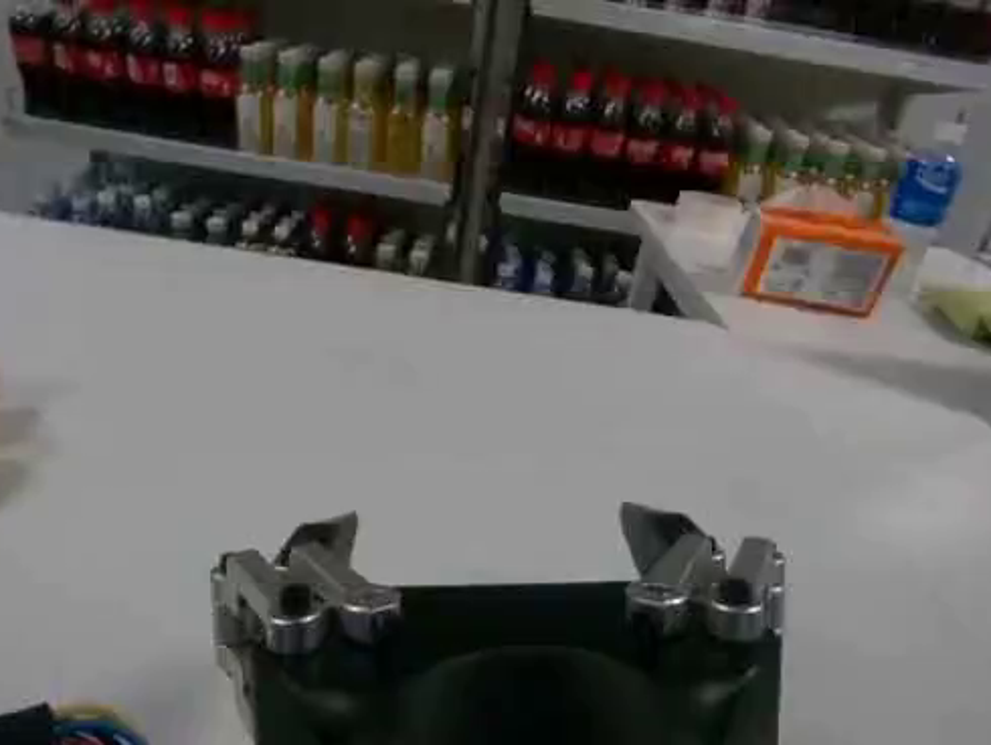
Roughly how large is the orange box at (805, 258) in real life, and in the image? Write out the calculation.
True span ≈ 16.0 cm
Edges: (740, 247), (893, 273)
Apparent span = sqrt((893 - 740)^2 + (273 - 247)^2) = 155 px
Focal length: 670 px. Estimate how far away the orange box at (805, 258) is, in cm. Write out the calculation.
Distance = focal length * true span / apparent span = 670 * 16.0 / 155 = 69.2 cm
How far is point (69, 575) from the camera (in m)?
0.266
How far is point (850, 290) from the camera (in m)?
0.723
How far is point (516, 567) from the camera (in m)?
0.310
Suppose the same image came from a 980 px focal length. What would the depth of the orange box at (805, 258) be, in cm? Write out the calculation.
Distance = focal length * true span / apparent span = 980 * 16.0 / 155 = 101.2 cm
